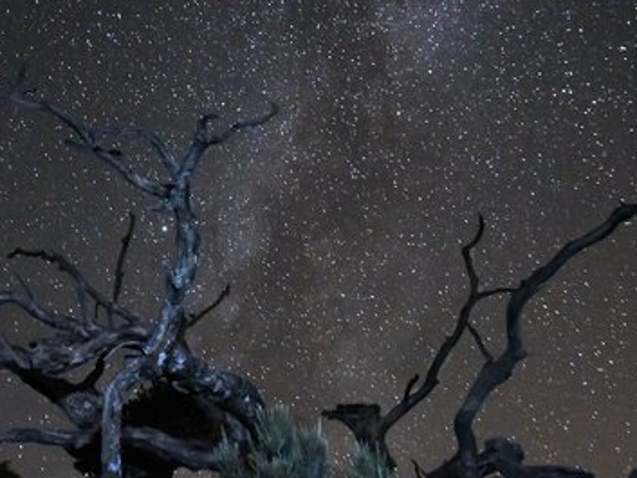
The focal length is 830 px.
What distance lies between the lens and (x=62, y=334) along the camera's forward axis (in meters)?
14.9

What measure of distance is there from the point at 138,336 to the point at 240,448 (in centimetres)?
275

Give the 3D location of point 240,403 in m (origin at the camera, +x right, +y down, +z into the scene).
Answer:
(-1.44, 3.03, 15.38)

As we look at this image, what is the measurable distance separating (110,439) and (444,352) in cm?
627

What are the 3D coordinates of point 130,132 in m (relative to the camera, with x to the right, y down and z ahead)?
(-3.35, -1.89, 14.55)

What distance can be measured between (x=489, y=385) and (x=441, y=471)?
1.55m

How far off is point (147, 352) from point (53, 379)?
8.00 ft

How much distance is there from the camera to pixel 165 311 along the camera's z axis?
1419cm

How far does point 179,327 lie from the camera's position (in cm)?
1457

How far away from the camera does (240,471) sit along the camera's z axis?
32.4ft

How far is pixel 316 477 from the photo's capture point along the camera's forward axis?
10.1 m

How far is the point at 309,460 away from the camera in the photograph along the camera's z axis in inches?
412

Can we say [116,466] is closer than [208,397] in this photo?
Yes

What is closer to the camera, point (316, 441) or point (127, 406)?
point (316, 441)

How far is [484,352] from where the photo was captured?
45.6ft

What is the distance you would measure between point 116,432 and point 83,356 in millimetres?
1904

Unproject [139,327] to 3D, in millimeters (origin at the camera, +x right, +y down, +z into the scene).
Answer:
(-3211, 1595, 14793)

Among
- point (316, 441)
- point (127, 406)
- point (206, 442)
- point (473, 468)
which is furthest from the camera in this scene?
point (127, 406)

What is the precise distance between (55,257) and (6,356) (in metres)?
2.85

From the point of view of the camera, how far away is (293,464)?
10.2 meters

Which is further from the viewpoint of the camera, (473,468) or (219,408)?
(219,408)

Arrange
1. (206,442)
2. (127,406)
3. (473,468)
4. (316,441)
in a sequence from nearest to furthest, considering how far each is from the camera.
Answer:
(316,441) < (473,468) < (206,442) < (127,406)

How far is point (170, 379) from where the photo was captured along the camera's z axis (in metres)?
14.8
